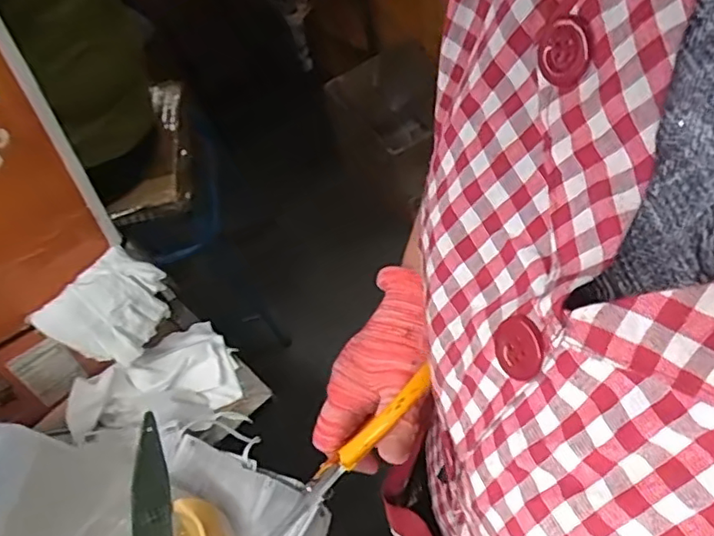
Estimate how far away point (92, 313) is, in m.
0.514
